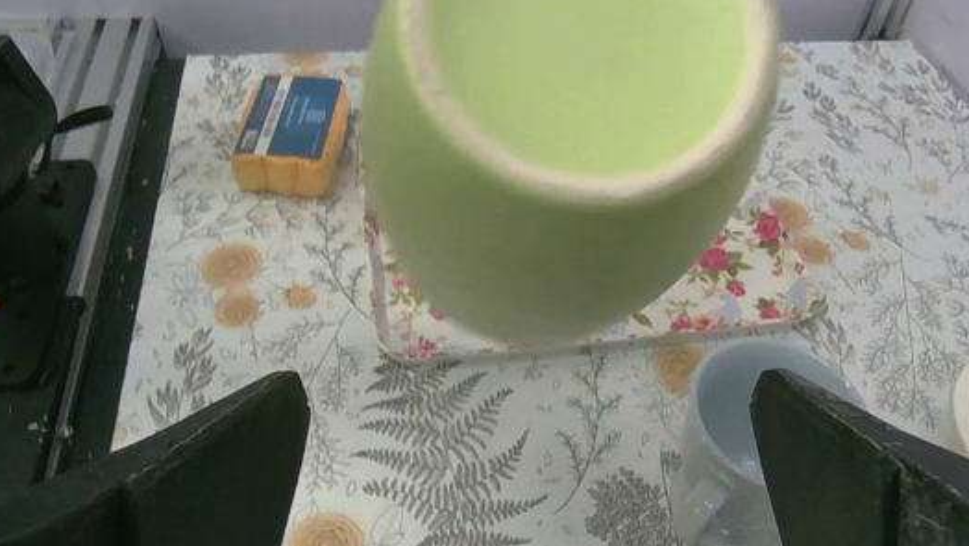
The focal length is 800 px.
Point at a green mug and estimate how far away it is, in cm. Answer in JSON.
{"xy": [572, 80], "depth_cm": 11.7}
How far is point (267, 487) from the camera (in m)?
0.128
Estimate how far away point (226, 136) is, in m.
0.621
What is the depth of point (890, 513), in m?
0.093
